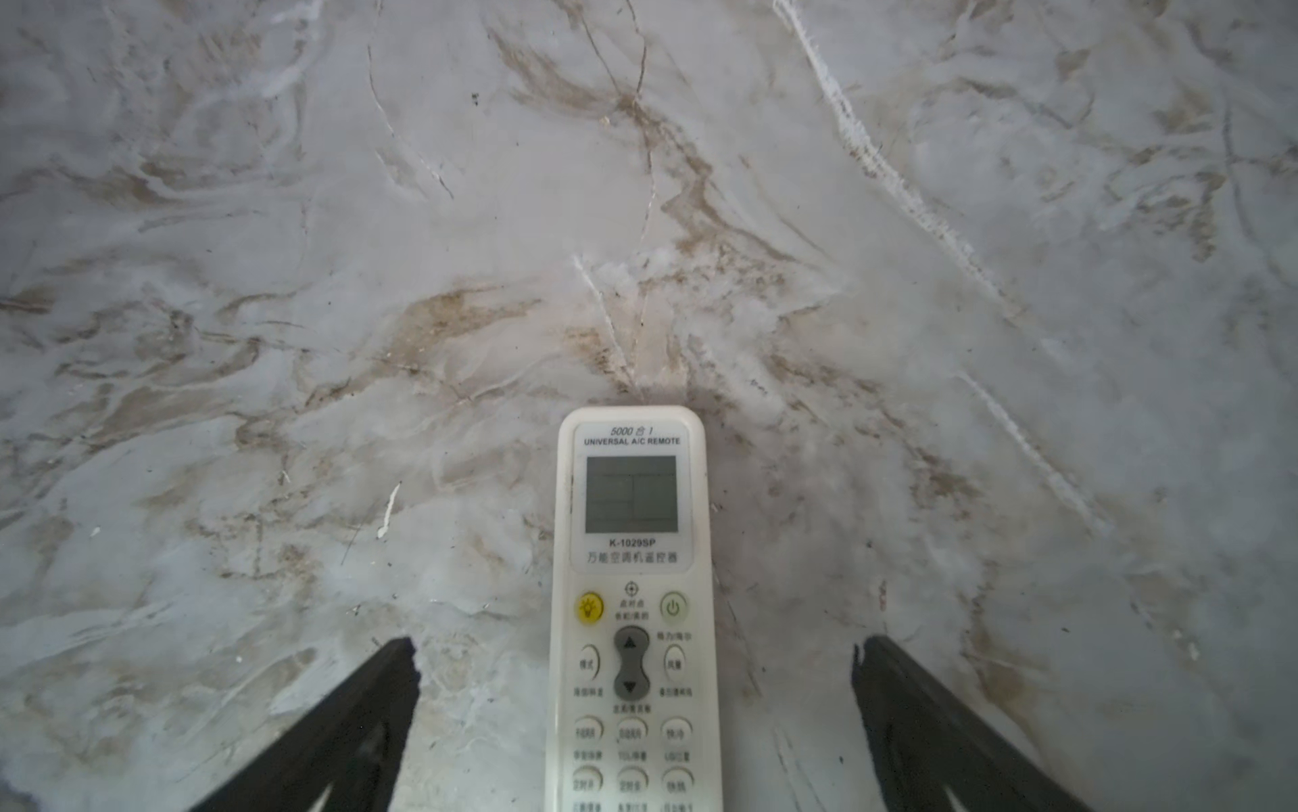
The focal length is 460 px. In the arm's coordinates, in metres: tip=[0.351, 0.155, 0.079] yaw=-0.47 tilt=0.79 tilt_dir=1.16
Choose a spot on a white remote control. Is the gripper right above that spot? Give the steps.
White remote control: pixel (633, 535)
Spot straight below the gripper: (642, 628)
Gap right in the picture ~ -0.003 m
Gap up in the picture ~ 0.025 m
Picture right, in the arm's axes = (cos(yaw), sin(yaw)) = (cos(-0.47), sin(-0.47)) = (0.892, -0.453)
Picture up, in the arm's axes = (-sin(yaw), cos(yaw)) = (0.453, 0.892)
Move = gap right * picture right + gap up * picture up = -0.003 * (0.892, -0.453) + 0.025 * (0.453, 0.892) = (0.009, 0.024) m
Goal = tip + move = (0.351, 0.155) + (0.009, 0.024) = (0.360, 0.179) m
Distance to move = sqrt(0.009**2 + 0.024**2) = 0.026 m
Lined up (within 0.02 m)? 0.026 >= 0.02, so no
